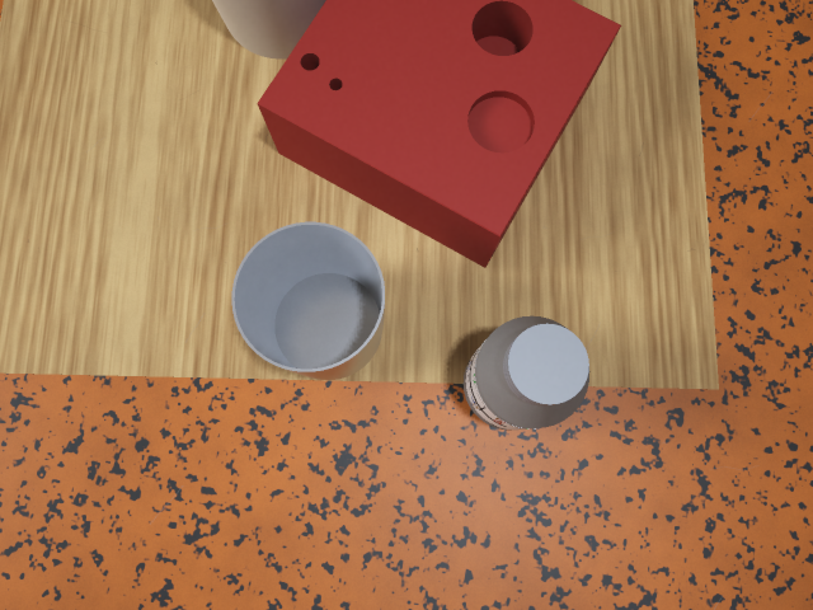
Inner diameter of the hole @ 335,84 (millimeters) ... 6
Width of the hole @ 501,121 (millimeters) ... 31
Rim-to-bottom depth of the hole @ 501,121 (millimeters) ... 6
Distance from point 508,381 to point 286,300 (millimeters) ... 137
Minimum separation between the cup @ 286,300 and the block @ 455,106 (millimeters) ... 37
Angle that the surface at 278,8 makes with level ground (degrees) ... 87
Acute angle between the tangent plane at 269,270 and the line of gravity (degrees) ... 2
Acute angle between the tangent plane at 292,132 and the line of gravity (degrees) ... 0
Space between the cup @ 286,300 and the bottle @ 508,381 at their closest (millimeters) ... 43
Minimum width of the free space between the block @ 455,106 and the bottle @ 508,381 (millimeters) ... 38
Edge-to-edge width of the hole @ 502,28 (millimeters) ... 29
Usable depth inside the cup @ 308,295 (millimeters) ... 72
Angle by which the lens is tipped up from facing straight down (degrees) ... 11
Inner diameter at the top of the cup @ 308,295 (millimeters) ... 59
